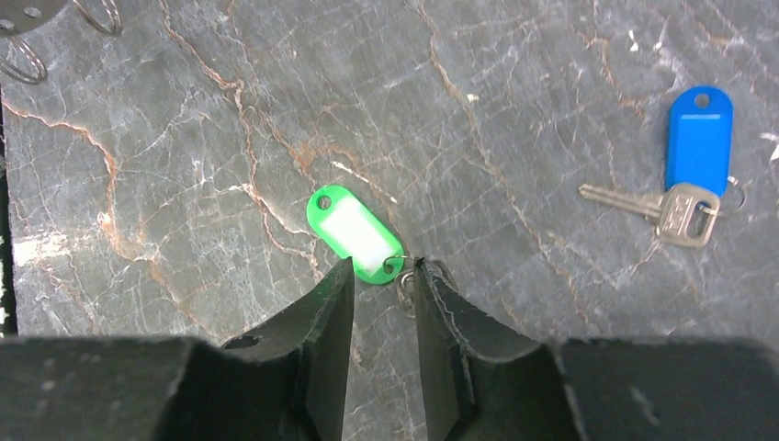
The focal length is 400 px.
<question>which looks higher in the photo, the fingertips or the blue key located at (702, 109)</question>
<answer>The blue key located at (702, 109) is higher in the photo.</answer>
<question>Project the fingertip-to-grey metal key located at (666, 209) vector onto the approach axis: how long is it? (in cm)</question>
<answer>Looks like 2.3 cm.</answer>
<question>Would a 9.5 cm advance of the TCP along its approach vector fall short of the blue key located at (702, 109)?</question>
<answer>no</answer>
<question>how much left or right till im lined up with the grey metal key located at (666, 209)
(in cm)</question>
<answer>11.4 cm right, more or less.</answer>
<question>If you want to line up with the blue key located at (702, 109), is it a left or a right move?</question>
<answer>Right for the blue key located at (702, 109).</answer>
